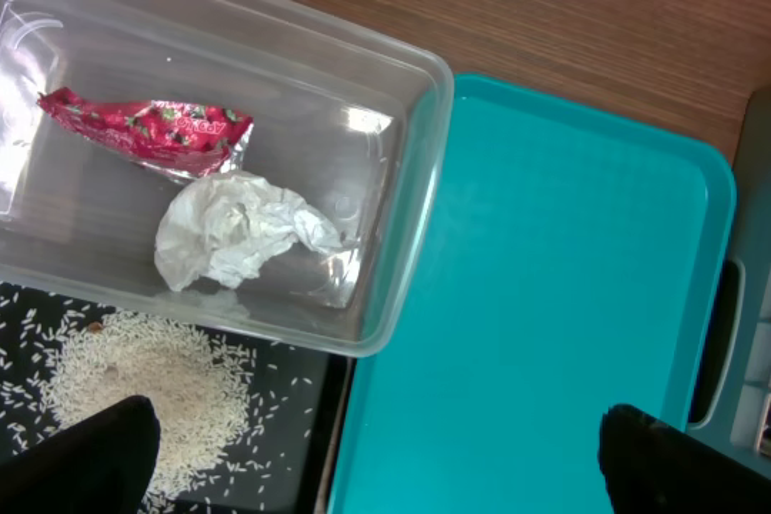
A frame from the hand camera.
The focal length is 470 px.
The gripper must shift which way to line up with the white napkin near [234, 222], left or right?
left
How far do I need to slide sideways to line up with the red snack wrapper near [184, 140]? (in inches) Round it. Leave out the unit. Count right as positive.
-6
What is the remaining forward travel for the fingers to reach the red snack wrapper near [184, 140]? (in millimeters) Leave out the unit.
260
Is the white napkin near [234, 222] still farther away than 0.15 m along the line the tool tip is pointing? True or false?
True.
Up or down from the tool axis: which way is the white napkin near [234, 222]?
down
